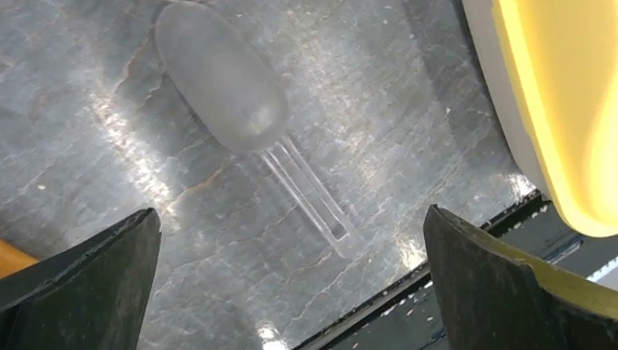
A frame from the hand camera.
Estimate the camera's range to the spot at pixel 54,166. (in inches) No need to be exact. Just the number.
12
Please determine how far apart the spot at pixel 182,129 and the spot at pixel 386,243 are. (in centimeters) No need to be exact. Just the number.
21
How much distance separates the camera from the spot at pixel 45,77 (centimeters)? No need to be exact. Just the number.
30
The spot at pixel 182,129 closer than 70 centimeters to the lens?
yes
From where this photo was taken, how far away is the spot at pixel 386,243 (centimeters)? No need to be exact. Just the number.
43
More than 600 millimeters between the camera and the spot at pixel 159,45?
no
